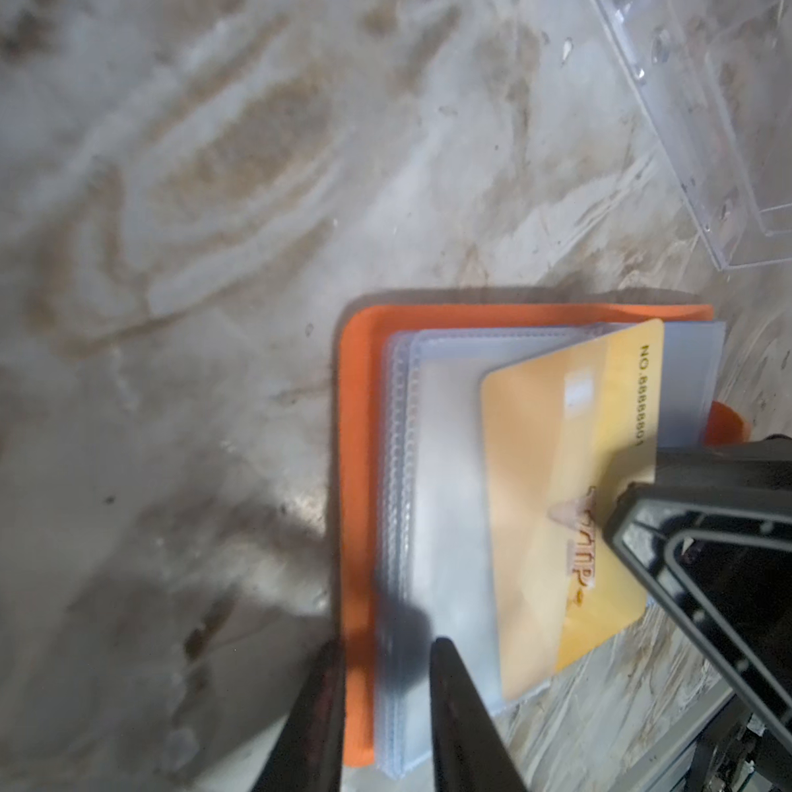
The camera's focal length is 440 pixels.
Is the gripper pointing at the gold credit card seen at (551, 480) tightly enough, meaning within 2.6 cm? No.
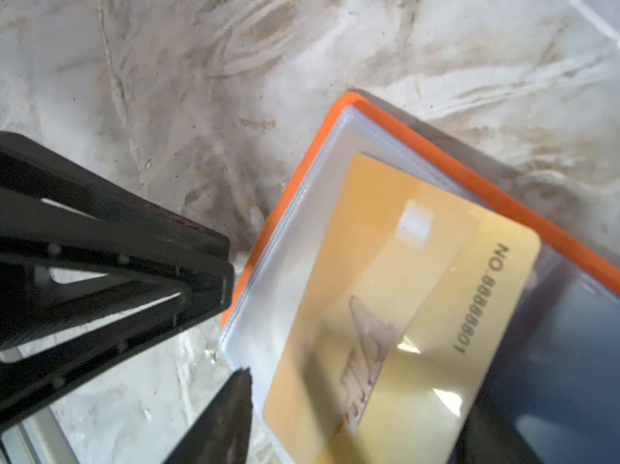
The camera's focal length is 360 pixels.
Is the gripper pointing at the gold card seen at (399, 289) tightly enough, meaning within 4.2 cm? Yes.
